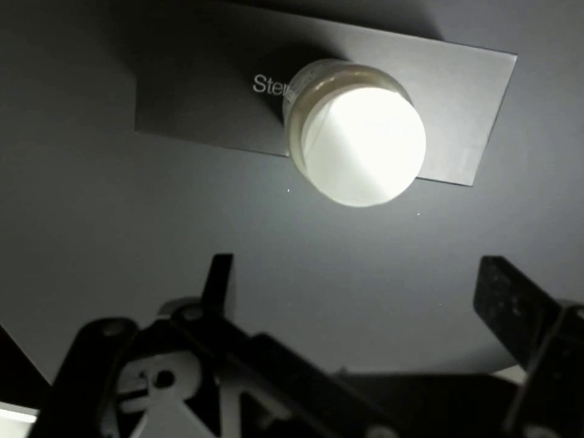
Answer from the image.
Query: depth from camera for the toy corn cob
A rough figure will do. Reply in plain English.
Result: This photo doesn't show any toy corn cob.
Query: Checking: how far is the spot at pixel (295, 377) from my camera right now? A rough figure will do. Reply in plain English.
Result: From the viewpoint of this photo, the spot at pixel (295, 377) is 9 centimetres away.
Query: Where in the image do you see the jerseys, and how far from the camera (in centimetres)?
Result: This photo doesn't show any jerseys.
